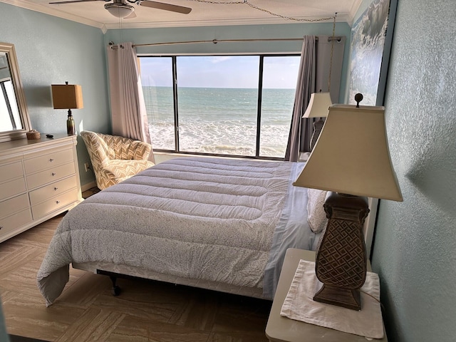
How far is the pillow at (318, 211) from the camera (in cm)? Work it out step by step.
Edge pixels: (317, 189), (315, 233)
True size: about 25.3 cm
Apparent size = sqrt((317 - 315)^2 + (233 - 189)^2) = 44 px
Focal length: about 320 px
Distance from the camera = focal length * true size / apparent size = 320 * 25.3 / 44 = 184.0 cm
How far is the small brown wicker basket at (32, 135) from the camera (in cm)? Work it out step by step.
Edge pixels: (26, 134), (40, 134)
True size: about 15.2 cm
Apparent size = 40 - 26 = 14 px
Distance from the camera = focal length * true size / apparent size = 320 * 15.2 / 14 = 347.4 cm
